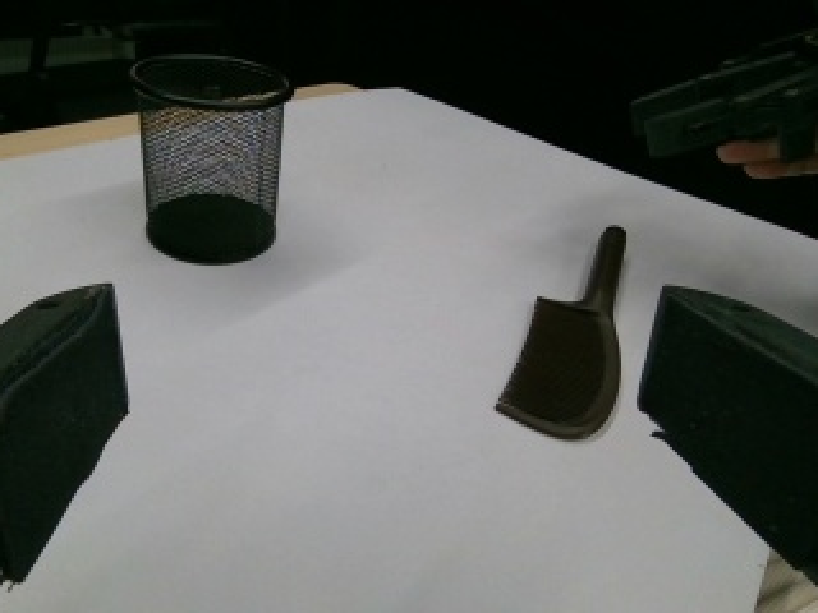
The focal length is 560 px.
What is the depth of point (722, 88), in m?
0.342
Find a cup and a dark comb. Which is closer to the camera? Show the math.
Cup: pixel (195, 208), depth ≈ 31.3 cm
Dark comb: pixel (561, 392), depth ≈ 27.9 cm
Comparison: 27.9 < 31.3
Closer: dark comb
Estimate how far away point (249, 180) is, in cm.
31.3
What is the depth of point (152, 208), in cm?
32.7
